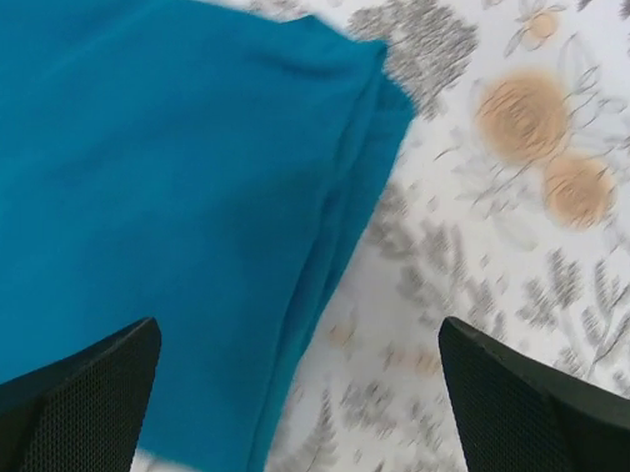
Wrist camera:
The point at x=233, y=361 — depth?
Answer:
~21.6 cm
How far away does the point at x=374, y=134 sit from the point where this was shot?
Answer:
~21.5 cm
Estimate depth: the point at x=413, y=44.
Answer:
~22.8 cm
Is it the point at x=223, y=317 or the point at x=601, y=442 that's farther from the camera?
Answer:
the point at x=223, y=317
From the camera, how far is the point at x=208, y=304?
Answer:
~21.6 cm
